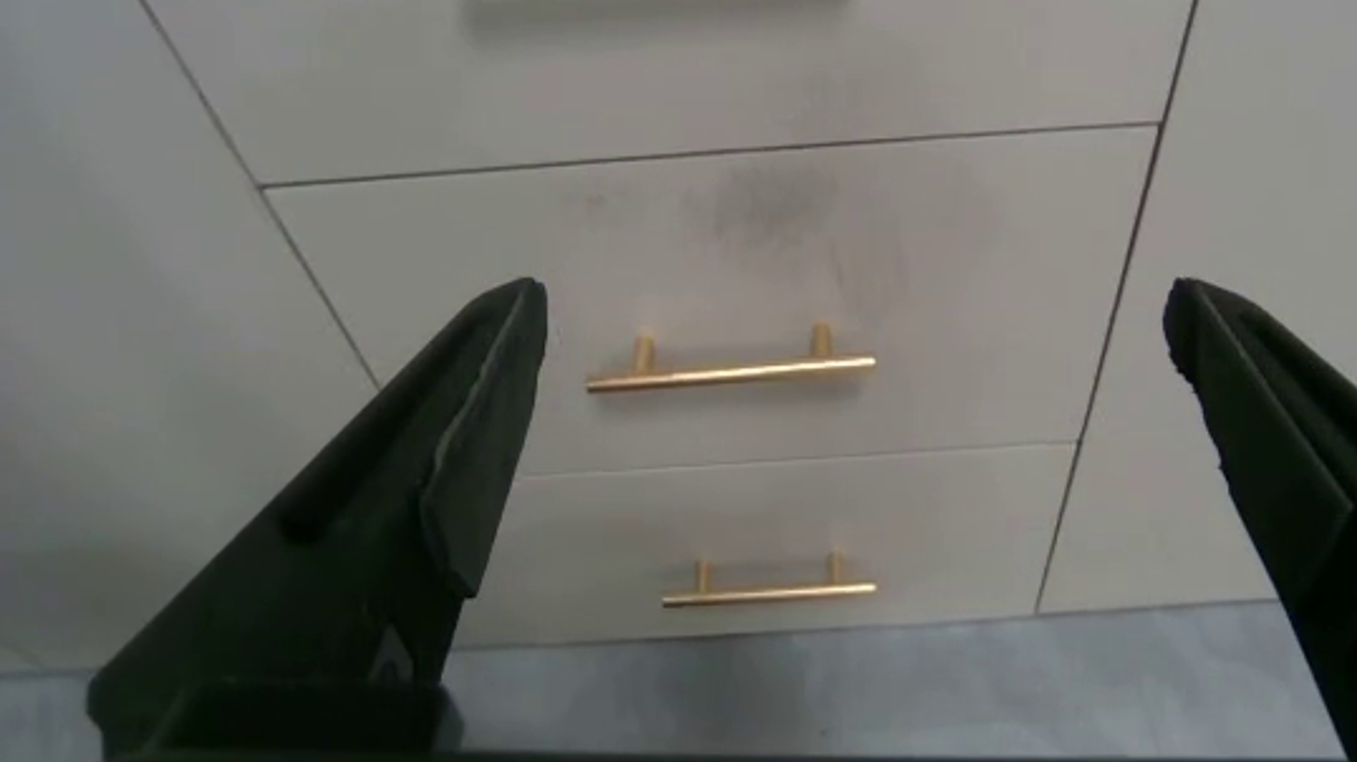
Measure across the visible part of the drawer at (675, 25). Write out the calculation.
Physical span: about 38.3 cm
Endpoints: (162, 25), (1181, 25)
Span in the image = 1181 - 162 = 1019 px
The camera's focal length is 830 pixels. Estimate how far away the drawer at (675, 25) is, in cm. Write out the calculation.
Depth = focal length * physical span / span in the image = 830 * 38.3 / 1019 = 31.2 cm
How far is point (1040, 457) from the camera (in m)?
0.532
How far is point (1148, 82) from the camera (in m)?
0.341
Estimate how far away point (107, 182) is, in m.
0.342
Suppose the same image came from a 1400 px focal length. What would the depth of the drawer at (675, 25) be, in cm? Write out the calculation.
Depth = focal length * physical span / span in the image = 1400 * 38.3 / 1019 = 52.6 cm
